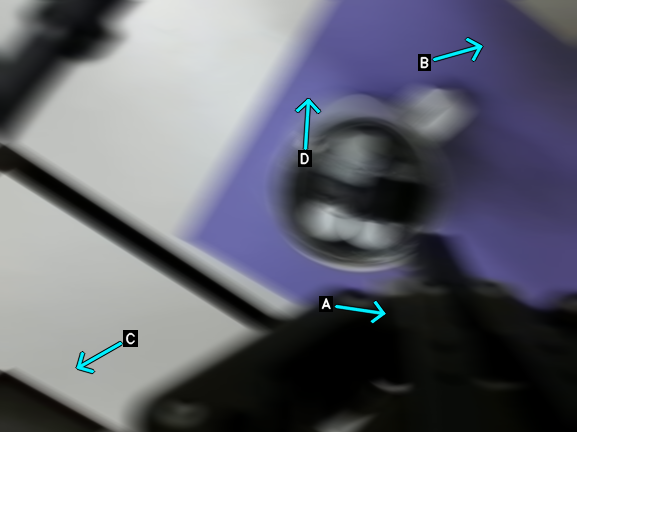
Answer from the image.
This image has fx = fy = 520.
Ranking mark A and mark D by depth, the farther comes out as mark D.
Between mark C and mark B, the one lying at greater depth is mark C.
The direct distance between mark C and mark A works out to 38.9 cm.
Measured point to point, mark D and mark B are 11.7 cm apart.
